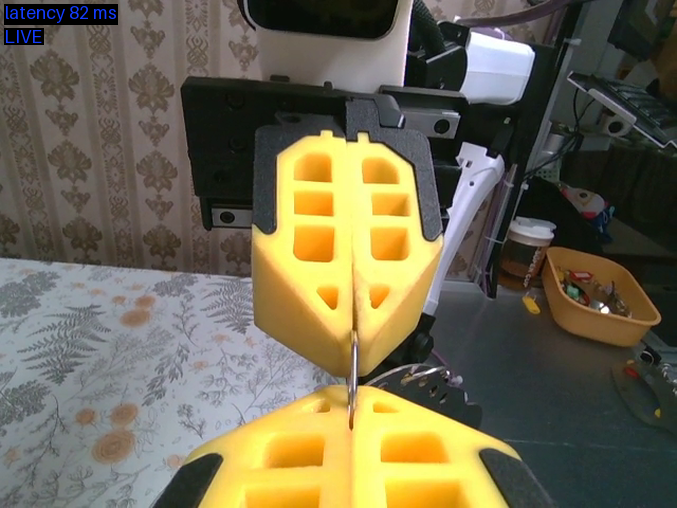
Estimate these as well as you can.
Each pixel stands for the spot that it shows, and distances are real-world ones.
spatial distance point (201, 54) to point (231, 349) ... 44.2cm
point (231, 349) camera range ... 57.5cm
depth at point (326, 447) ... 6.6cm
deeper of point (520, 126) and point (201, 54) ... Point (201, 54)
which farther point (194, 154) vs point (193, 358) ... Point (193, 358)
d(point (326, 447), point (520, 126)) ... 45.3cm
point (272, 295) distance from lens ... 10.3cm
